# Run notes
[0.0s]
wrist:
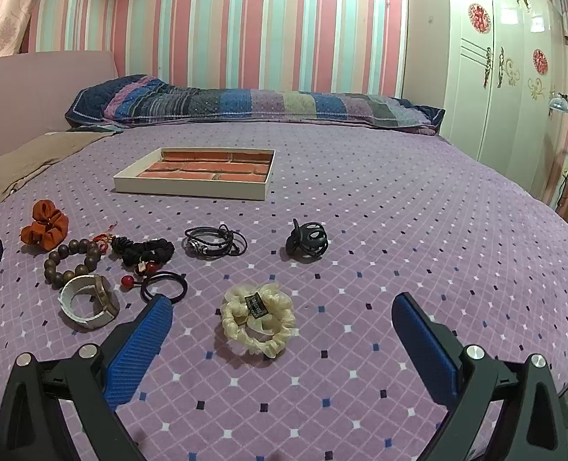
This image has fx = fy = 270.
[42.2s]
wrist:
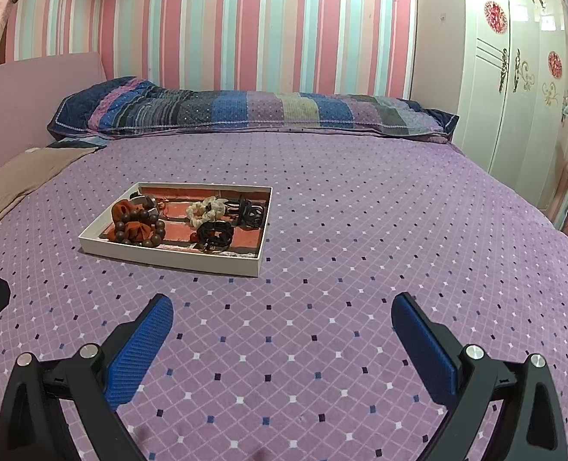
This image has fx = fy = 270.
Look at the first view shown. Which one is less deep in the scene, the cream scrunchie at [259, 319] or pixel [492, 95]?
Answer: That would be the cream scrunchie at [259, 319].
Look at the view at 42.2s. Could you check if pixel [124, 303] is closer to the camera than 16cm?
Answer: nope
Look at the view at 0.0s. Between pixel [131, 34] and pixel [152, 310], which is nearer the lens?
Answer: Should be pixel [152, 310].
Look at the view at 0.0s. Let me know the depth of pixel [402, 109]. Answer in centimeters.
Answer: 144.8cm from the camera.
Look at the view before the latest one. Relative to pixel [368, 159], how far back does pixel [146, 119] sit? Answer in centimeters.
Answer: Estimated 38.6cm.
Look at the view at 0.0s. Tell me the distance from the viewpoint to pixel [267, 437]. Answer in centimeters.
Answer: Somewhere near 16.8cm.
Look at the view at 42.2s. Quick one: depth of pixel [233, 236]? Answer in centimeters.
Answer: 46.9cm.
